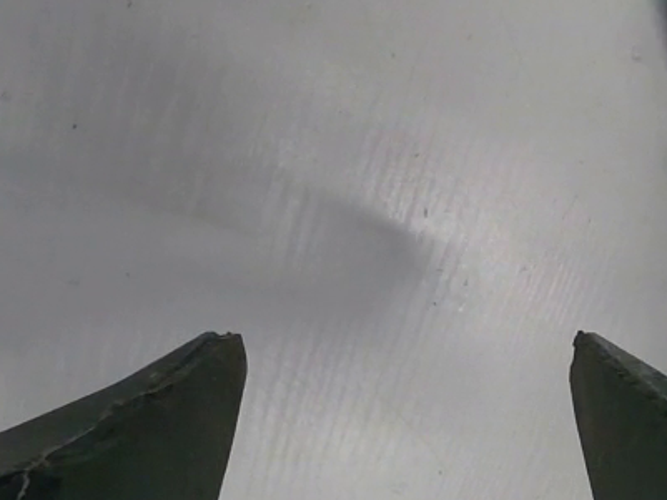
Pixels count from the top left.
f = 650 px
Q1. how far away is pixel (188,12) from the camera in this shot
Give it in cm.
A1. 16.9 cm

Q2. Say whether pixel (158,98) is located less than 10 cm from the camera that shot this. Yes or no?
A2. no

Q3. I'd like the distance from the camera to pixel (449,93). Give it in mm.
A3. 186 mm

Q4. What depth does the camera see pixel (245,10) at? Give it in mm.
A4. 171 mm

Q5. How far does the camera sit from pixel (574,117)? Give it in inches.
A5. 7.7 in

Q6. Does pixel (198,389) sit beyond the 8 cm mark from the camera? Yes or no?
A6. yes

